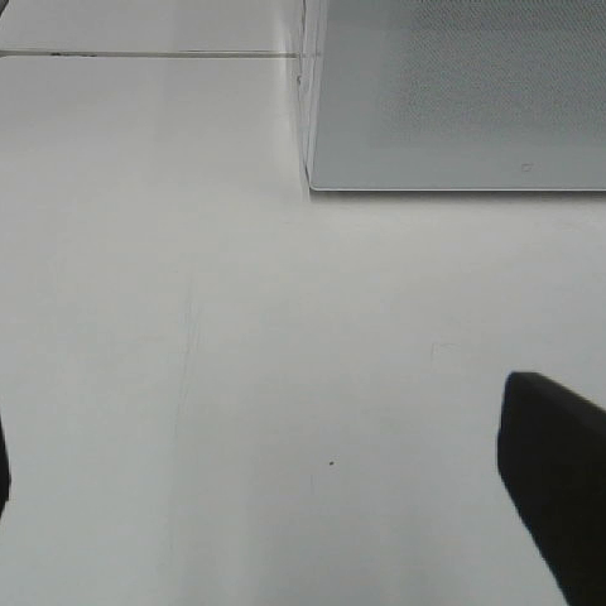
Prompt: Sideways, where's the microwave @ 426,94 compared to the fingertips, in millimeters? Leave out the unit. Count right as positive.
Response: 125

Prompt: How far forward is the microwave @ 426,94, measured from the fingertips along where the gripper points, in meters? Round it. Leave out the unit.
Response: 0.36

